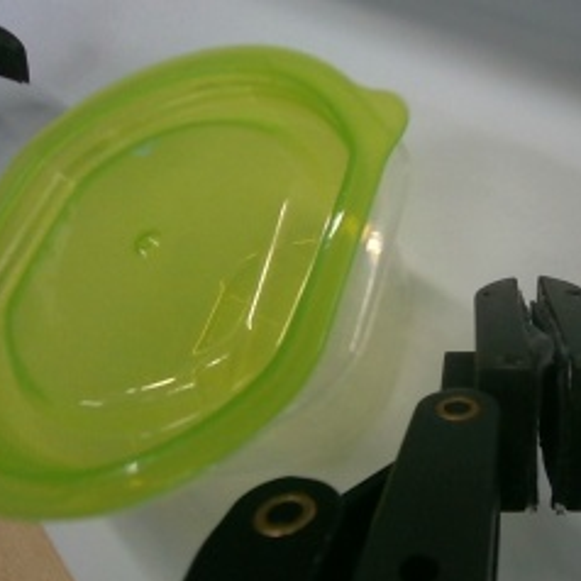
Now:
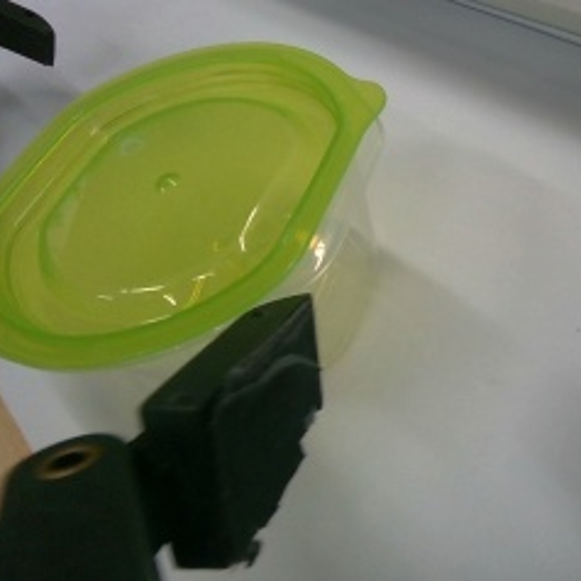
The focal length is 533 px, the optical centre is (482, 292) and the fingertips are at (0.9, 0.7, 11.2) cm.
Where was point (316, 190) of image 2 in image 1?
[334, 241]
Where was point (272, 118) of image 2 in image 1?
[263, 142]
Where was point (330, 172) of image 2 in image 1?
[349, 217]
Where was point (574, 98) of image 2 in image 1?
out of view
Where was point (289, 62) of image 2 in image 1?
[279, 69]
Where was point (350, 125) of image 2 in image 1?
[366, 154]
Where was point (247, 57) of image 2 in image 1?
[227, 66]
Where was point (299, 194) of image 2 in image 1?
[313, 244]
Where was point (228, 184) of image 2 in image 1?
[220, 238]
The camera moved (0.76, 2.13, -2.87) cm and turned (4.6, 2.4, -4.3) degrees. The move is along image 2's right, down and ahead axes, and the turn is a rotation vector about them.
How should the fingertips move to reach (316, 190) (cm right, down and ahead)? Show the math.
In image 1: (334, 241)
Lens distortion: small
Corrected for the turn = (334, 241) rotated by (-4.6, -2.4, 4.3) degrees = (313, 272)
Shift in y = 272 − 190 = 82 px
Pixels from centre = 272 − 292 = -20 px
Depth = (focal length × move down − pixels from centre × move ahead) ÷ shift = (533 × 2.13 − (-20) × (-2.87)) ÷ 82 = (1135.29 − 57.4) ÷ 82 = 1077.89 ÷ 82 = 13.1 cm
Right of the camera = (x − centre x) × depth ÷ focal length = (316 − 482) × 13.1 ÷ 533 = -4.1 cm
Down from the camera = (y − centre y) × depth ÷ focal length = (190 − 292) × 13.1 ÷ 533 = -2.5 cm
Offset = (right, down, depth) − fingertips = (-4.1, -2.5, 13.1) − (0.9, 0.7, 11.2) = (-5.0, -3.2, 1.9) cm
Between the fingers? no
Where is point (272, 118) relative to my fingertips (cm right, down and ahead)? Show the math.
In image 1: (263, 142)
Lens distortion: small
Corrected for the turn = (263, 142) rotated by (-4.6, -2.4, 4.3) degrees = (252, 168)
Shift in y = 168 − 118 = 50 px
Pixels from centre = 168 − 292 = -124 px
Depth = (focal length × move down − pixels from centre × move ahead) ÷ shift = (533 × 2.13 − (-124) × (-2.87)) ÷ 50 = (1135.29 − 355.88) ÷ 50 = 779.41 ÷ 50 = 15.6 cm
Right of the camera = (x − centre x) × depth ÷ focal length = (272 − 482) × 15.6 ÷ 533 = -6.1 cm
Down from the camera = (y − centre y) × depth ÷ focal length = (118 − 292) × 15.6 ÷ 533 = -5.1 cm
Offset = (right, down, depth) − fingertips = (-6.1, -5.1, 15.6) − (0.9, 0.7, 11.2) = (-7.0, -5.8, 4.4) cm
Between the fingers? no
